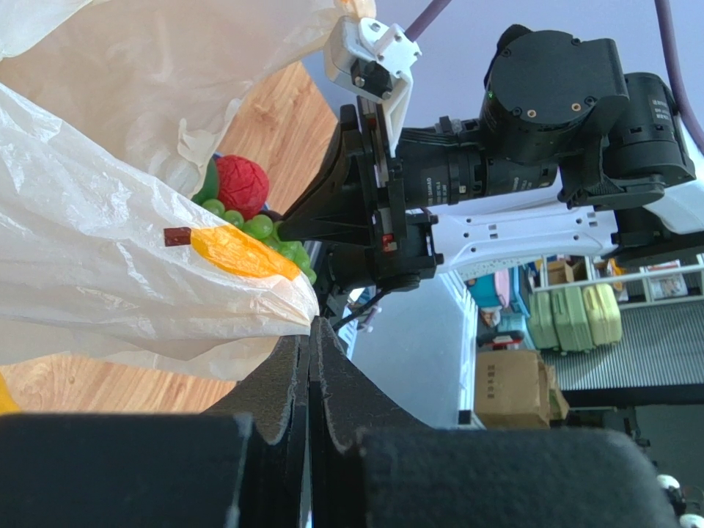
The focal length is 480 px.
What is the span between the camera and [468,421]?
36.82 inches

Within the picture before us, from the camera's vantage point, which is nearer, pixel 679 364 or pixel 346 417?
pixel 346 417

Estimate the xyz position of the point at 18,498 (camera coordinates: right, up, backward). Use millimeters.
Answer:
(-21, -15, -28)

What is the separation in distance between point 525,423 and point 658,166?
3129 millimetres

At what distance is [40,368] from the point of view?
0.304 m

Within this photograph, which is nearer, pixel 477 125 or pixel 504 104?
pixel 504 104

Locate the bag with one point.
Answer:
[1,198]

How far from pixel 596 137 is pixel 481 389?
320.4cm

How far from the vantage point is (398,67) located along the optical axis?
271 millimetres

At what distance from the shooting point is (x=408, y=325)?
0.826 m

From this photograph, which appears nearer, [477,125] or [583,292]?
[477,125]

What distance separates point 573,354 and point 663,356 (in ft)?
1.951

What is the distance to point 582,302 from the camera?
3.818 meters

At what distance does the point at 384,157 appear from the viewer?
11.95 inches

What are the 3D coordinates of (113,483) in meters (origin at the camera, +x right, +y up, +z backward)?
(-0.016, -0.014, -0.029)

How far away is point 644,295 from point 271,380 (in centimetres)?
450.5

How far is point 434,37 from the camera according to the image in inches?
27.92

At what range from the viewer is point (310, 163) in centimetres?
66.2
